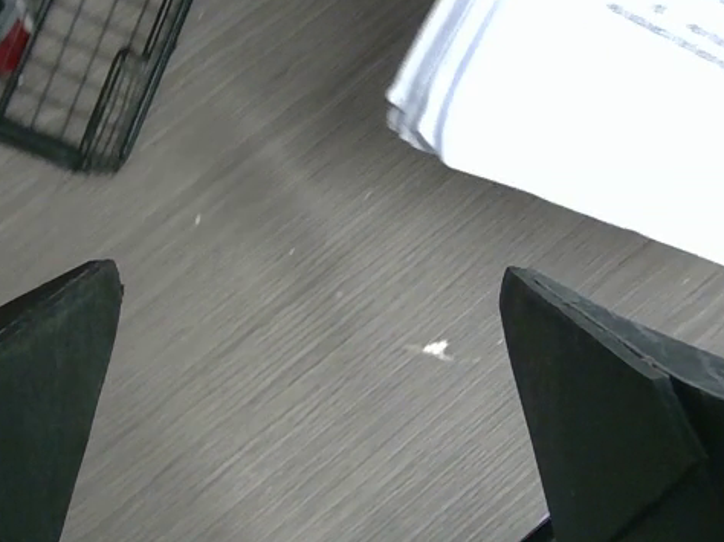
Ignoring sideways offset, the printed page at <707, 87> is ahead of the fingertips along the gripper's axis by 5.0 cm.
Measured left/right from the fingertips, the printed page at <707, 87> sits 10.5 cm right.
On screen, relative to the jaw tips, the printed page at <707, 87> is higher.
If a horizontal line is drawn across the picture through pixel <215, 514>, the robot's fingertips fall above it.
